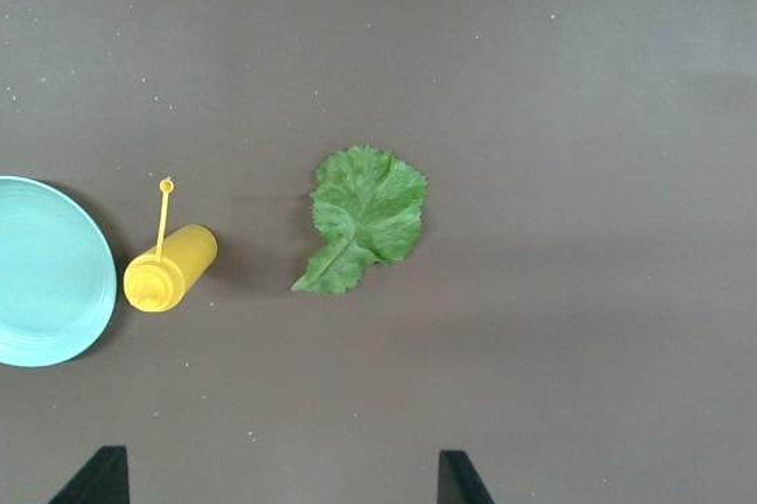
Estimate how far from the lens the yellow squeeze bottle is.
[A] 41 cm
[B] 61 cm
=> A
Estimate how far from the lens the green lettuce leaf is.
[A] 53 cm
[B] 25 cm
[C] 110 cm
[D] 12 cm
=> A
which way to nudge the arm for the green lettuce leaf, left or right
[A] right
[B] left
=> A
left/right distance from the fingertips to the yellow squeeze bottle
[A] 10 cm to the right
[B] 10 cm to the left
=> B
